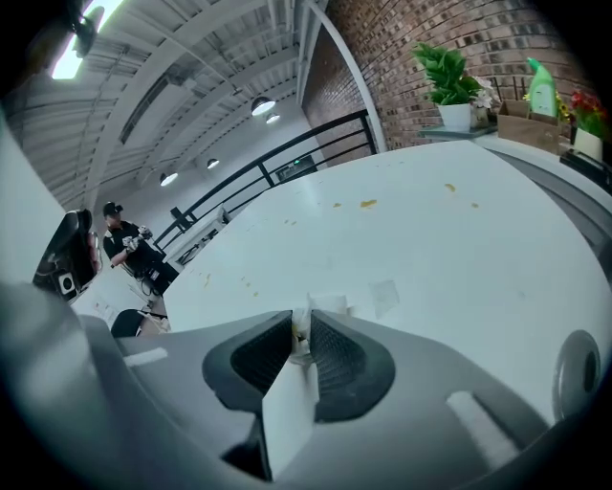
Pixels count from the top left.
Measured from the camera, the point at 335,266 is 14.4 centimetres away.
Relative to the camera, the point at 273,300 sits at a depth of 14.5 centimetres.
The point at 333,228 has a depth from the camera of 19.5 centimetres.
